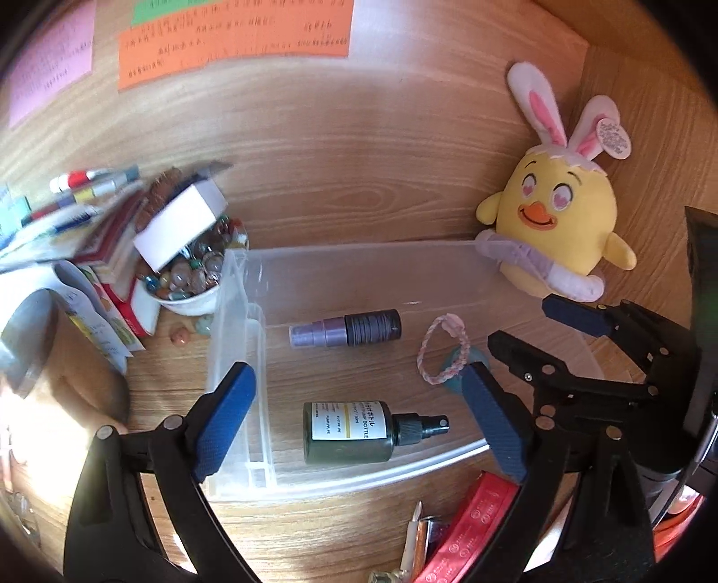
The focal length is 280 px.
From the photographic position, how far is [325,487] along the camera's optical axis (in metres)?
0.09

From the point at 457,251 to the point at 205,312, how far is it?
226 millimetres

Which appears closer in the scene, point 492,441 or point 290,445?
point 492,441

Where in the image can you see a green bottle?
[354, 433]

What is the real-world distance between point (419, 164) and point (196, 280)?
0.25 meters

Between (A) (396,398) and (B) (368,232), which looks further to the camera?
(B) (368,232)

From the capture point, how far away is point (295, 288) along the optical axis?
0.723 feet

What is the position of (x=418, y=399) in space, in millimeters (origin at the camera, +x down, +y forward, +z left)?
(86, 201, -47)

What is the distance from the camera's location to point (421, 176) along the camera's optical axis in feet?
0.94

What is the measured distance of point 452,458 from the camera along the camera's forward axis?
106 mm

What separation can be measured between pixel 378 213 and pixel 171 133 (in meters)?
0.24

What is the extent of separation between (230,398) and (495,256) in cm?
25.1

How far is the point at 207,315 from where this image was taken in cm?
22.2

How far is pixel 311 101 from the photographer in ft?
0.65

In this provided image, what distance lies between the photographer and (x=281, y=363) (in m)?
0.21

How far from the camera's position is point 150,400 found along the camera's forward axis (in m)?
0.17

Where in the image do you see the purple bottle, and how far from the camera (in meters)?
(346,329), 0.208 meters

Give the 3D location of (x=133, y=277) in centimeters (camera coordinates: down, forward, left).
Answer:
(-1.1, 18.0, 19.6)

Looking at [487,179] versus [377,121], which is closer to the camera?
[377,121]
